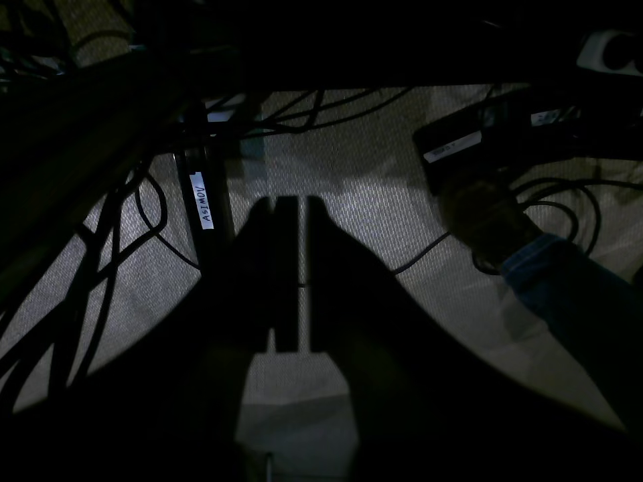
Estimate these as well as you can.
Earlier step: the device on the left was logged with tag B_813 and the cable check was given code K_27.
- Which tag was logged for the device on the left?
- The device on the left was logged with tag B_813.
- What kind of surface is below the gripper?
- A greyish, fabric-like surface
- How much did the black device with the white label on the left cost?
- The photo doesn't show what it cost, so I can't tell.
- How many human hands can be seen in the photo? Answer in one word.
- One
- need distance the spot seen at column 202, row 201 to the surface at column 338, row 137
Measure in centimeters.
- 22.7cm
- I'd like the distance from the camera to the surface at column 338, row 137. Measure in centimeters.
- 55.6cm
